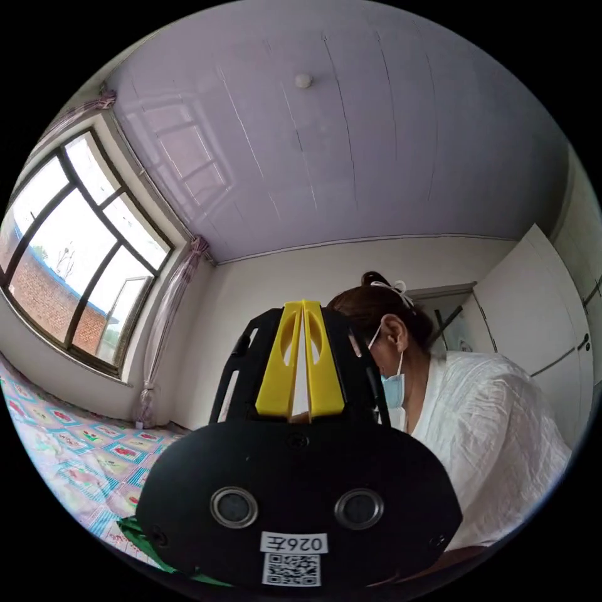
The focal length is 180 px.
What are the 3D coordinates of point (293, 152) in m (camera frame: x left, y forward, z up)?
(0.099, 1.343, 1.524)

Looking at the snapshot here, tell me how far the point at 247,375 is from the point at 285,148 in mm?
2019

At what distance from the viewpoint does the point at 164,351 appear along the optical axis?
1.60 meters

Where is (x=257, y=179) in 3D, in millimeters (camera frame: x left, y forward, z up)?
(508, 1630, 1415)

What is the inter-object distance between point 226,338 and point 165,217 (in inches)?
75.81

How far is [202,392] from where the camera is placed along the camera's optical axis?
1.65 m

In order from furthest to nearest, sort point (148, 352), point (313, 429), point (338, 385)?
point (148, 352) > point (338, 385) > point (313, 429)

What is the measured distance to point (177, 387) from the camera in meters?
1.72

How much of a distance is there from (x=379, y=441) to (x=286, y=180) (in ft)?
6.96

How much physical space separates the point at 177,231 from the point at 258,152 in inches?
63.89

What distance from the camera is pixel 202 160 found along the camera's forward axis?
1.39 m

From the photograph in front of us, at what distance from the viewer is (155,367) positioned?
1.45 metres

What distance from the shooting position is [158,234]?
1924mm

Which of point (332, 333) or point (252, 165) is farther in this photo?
point (252, 165)

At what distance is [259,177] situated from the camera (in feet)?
5.28

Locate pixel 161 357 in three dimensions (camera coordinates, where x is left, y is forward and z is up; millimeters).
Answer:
(1577, 1547, -560)

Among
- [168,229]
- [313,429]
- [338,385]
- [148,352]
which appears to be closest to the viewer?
[313,429]

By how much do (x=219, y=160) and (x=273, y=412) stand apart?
2327 millimetres

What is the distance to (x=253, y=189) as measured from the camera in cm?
173.5

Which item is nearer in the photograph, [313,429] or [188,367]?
[313,429]

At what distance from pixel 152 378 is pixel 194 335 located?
809 mm

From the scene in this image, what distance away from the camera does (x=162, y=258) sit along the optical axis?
2.06m

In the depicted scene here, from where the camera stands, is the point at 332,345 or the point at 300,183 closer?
the point at 332,345
